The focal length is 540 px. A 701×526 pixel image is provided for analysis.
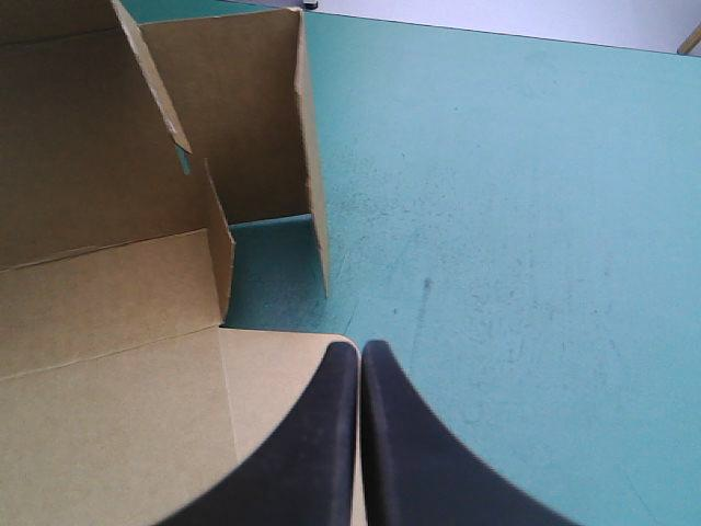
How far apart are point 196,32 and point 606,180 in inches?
15.51

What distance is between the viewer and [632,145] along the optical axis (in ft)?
1.782

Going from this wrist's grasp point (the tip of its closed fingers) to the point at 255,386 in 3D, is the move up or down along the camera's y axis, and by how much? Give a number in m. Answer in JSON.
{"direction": "down", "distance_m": 0.073}

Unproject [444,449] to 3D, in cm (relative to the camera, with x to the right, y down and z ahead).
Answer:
(1.3, 3.0, 7.7)

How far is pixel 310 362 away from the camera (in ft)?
1.304

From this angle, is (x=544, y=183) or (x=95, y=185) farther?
(x=544, y=183)

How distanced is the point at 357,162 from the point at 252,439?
0.272 meters

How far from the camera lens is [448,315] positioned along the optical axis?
428mm

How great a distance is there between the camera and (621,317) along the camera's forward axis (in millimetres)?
431

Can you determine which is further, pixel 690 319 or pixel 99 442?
pixel 690 319

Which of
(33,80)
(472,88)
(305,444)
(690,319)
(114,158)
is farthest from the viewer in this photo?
(472,88)

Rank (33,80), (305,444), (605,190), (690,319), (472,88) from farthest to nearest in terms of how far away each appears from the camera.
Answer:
(472,88) > (605,190) > (690,319) > (33,80) > (305,444)

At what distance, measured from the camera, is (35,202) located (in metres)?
0.382

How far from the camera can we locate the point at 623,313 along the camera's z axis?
0.432 metres

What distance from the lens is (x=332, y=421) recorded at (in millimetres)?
85

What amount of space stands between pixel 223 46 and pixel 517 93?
0.374 meters

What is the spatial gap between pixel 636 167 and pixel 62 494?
54.3 cm

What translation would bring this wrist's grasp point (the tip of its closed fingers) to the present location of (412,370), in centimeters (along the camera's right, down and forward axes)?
(4.5, 6.6, 27.8)

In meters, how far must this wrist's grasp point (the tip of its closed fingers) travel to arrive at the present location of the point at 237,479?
0.055

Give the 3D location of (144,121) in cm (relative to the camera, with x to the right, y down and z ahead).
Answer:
(-13.3, -7.5, 35.2)

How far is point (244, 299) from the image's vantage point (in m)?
0.432

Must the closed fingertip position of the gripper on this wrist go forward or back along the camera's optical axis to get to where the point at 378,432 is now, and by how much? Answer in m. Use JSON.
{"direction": "back", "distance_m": 0.039}

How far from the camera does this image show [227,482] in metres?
0.069

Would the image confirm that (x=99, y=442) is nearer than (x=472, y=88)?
Yes

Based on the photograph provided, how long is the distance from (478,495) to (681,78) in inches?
26.89

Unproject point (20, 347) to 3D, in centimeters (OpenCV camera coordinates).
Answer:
(-24.0, 8.0, 39.8)

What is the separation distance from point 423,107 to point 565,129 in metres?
0.146
